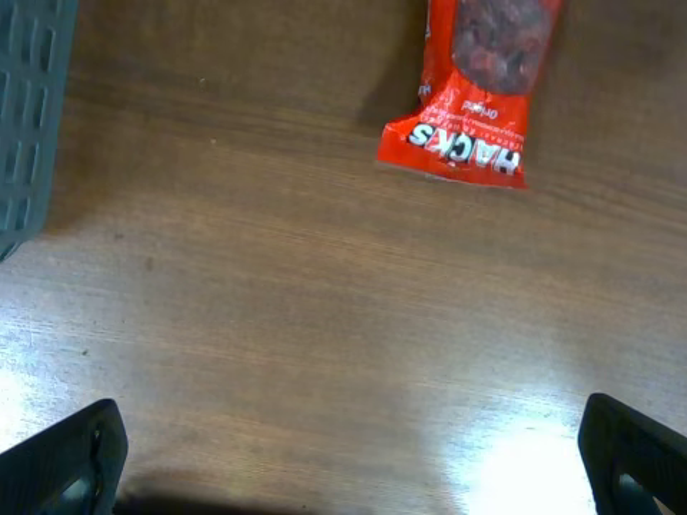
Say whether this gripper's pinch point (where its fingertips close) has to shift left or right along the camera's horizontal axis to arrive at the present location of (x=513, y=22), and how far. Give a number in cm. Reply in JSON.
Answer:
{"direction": "right", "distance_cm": 11.8}

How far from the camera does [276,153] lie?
1.201ft

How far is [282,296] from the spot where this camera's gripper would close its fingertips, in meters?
0.29

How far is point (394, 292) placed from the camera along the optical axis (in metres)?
0.38

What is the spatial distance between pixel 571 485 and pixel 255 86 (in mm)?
440

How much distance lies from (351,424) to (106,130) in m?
0.31

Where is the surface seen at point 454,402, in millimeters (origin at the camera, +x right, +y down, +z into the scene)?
(96, 125, 398)

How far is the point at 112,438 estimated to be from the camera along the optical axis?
0.302 ft

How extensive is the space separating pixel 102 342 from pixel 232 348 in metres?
0.10

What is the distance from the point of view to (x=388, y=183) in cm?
37.2

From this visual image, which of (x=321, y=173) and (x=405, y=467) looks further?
(x=405, y=467)

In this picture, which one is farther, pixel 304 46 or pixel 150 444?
pixel 150 444

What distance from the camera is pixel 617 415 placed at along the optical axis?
0.08 m

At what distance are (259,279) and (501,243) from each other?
0.20m

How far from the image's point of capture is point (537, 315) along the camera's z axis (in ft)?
1.28

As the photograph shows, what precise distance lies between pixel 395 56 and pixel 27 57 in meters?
0.25

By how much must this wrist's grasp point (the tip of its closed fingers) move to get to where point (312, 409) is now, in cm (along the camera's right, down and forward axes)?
(-2.8, 9.5, 29.9)

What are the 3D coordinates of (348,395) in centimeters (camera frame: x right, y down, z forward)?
(0.4, 11.7, 39.4)

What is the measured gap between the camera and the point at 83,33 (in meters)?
0.35

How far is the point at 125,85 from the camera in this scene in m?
0.36

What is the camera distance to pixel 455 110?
0.33m

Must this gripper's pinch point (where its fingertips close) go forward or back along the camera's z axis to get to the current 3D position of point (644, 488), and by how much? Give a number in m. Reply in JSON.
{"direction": "back", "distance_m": 0.021}

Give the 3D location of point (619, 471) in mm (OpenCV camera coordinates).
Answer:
(49, 38, 80)

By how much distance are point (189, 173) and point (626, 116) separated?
355 millimetres
